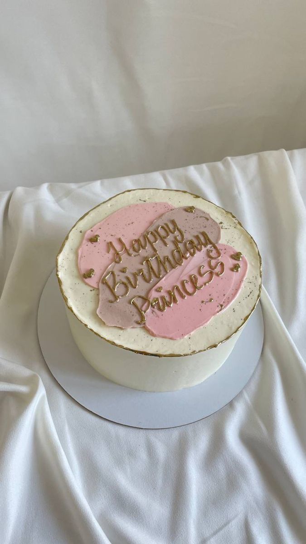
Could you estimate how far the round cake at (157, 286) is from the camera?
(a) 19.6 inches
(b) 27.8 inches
b
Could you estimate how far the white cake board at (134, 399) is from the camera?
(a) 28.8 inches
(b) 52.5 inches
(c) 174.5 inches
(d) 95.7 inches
a
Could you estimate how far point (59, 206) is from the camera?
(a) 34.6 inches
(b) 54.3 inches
a
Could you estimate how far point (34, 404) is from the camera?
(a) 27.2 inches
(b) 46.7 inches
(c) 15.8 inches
a
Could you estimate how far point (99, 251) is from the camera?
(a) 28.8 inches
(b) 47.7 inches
a
